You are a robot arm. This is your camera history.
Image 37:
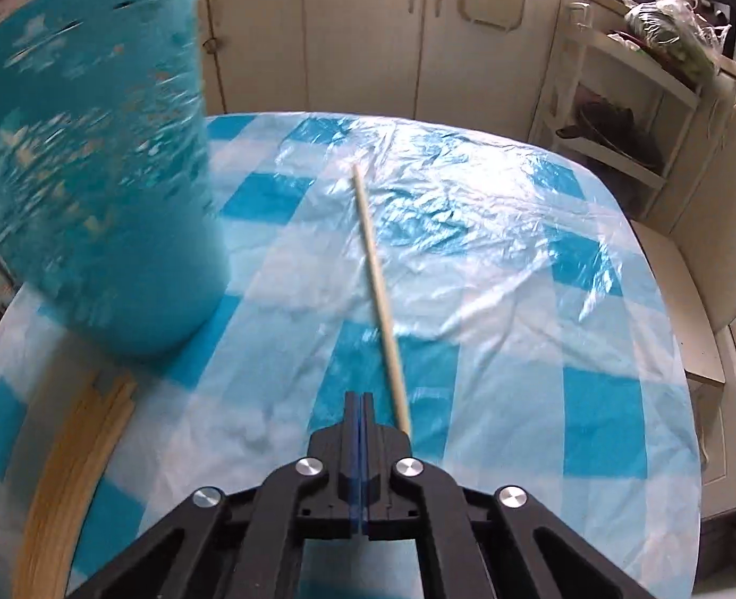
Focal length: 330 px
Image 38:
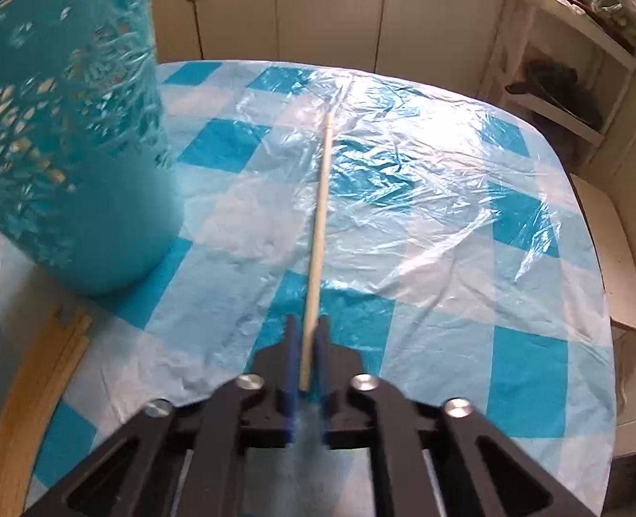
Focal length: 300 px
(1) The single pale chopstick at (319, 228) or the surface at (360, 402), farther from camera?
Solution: single pale chopstick at (319, 228)
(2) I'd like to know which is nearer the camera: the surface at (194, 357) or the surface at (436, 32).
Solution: surface at (194, 357)
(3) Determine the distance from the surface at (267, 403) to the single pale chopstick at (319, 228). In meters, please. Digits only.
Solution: 0.100
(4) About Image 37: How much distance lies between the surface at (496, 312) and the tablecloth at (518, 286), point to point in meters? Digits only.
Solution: 0.026
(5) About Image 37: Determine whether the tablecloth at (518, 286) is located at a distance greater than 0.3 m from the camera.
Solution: No
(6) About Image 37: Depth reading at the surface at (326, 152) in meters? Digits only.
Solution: 0.248
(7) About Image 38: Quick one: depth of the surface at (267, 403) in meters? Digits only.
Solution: 0.074
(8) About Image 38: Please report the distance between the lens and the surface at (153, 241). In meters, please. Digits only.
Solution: 0.130
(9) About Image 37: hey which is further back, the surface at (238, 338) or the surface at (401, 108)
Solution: surface at (401, 108)
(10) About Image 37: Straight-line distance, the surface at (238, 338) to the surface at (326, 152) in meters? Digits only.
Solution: 0.176
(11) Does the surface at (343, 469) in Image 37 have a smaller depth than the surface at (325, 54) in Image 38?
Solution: Yes
